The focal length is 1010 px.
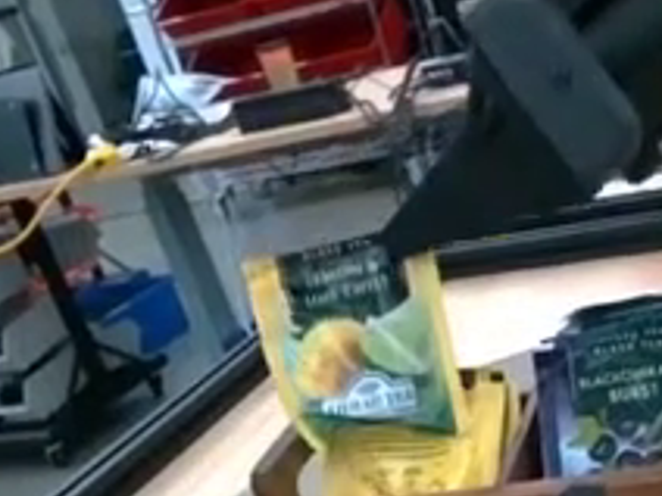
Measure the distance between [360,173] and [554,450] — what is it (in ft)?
12.72

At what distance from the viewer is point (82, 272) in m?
3.27

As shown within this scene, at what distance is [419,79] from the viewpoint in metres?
2.14

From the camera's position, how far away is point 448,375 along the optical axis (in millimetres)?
339

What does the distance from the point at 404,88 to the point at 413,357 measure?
1.80 meters

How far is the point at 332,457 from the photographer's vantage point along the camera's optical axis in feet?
1.14

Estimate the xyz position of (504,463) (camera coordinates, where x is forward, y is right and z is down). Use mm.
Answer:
(323, 56, 70)

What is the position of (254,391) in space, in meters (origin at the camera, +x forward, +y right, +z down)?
(0.603, -0.041, 0.083)

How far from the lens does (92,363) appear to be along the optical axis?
3.11 m

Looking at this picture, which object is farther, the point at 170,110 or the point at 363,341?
the point at 170,110

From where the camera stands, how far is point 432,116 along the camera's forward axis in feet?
6.41

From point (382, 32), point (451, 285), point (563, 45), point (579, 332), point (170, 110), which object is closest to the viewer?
point (563, 45)

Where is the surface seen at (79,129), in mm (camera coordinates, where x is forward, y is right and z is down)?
(2662, -568, -271)

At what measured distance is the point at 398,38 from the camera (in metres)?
4.69

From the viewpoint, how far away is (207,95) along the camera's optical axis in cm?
273.4

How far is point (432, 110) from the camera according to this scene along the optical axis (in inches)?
77.28

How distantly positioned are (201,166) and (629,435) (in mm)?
2105

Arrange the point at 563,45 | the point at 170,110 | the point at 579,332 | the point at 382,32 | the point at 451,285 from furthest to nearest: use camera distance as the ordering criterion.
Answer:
the point at 382,32
the point at 170,110
the point at 451,285
the point at 579,332
the point at 563,45

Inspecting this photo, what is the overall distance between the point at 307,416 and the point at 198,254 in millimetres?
2647

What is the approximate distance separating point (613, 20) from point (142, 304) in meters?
3.17

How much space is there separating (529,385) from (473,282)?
0.30 meters

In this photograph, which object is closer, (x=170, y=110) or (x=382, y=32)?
(x=170, y=110)

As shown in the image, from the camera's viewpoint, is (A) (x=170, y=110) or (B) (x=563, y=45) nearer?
(B) (x=563, y=45)
